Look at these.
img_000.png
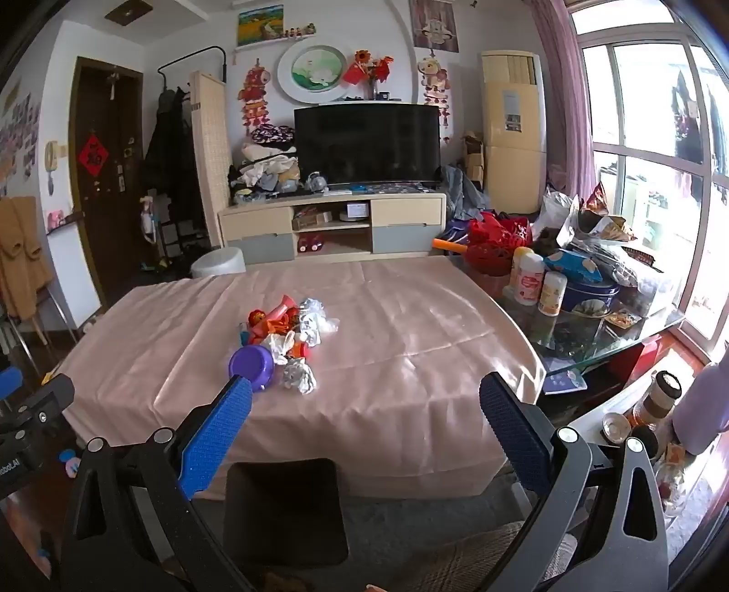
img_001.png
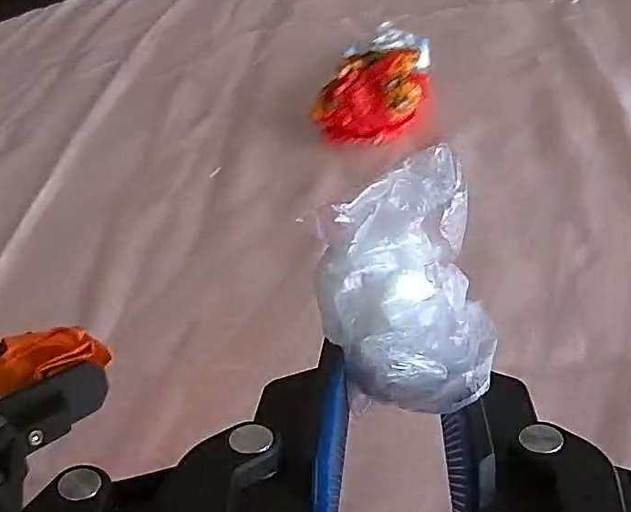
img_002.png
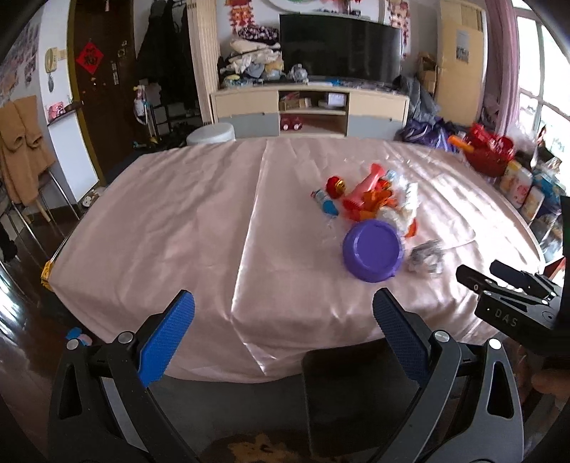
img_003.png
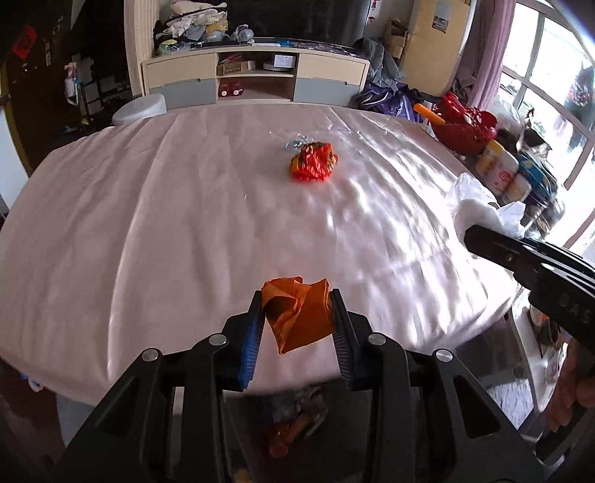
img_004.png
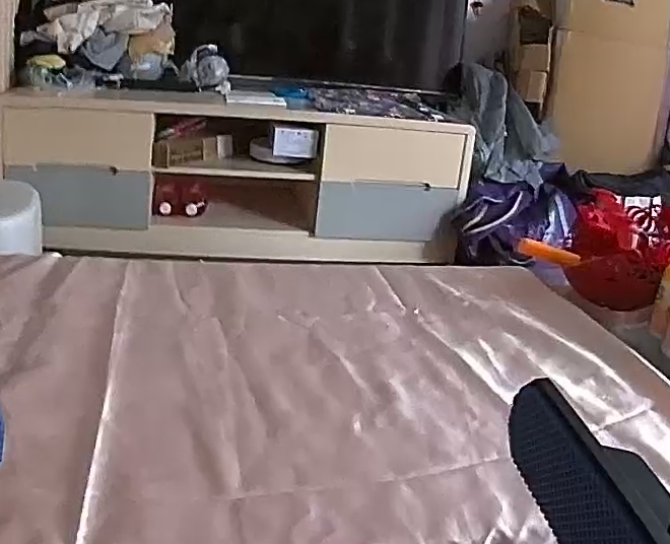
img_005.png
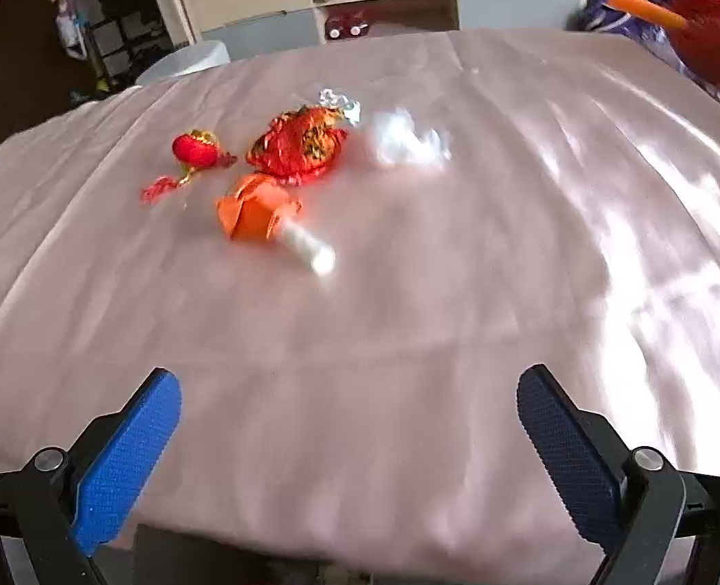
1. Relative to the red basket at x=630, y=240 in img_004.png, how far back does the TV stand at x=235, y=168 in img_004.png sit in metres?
1.015
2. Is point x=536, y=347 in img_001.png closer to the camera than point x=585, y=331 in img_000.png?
Yes.
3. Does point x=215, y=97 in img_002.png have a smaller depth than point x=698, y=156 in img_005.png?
No.
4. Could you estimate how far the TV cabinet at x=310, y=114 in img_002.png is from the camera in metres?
1.549
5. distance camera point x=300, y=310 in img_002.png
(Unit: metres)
0.210
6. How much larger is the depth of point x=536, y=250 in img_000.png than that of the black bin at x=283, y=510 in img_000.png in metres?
0.271
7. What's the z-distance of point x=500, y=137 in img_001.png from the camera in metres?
0.286
